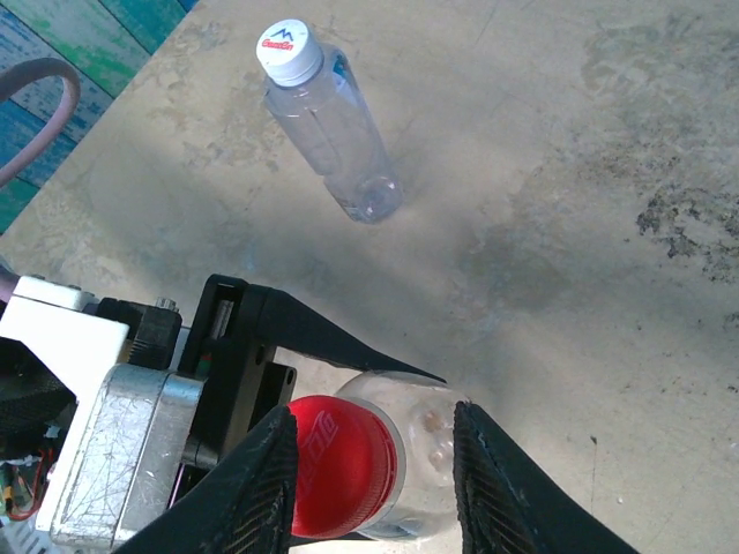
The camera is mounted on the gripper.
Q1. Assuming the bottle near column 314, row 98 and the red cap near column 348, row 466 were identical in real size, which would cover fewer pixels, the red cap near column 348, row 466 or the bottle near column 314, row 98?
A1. The bottle.

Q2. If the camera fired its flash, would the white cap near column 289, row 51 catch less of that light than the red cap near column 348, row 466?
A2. Yes.

